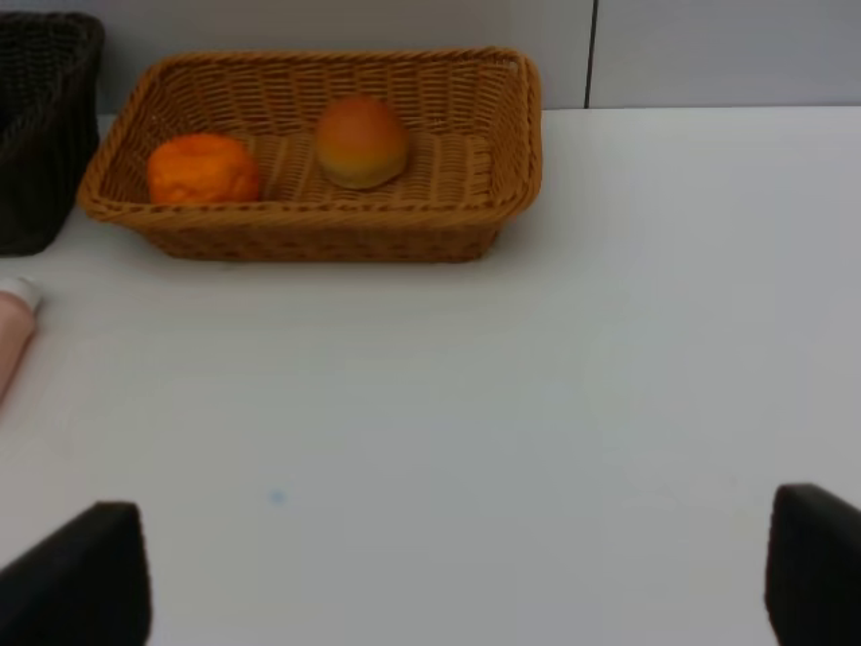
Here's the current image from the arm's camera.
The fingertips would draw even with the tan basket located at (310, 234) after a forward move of 0.397 m.
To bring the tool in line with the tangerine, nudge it left.
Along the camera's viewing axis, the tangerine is 0.516 m out.
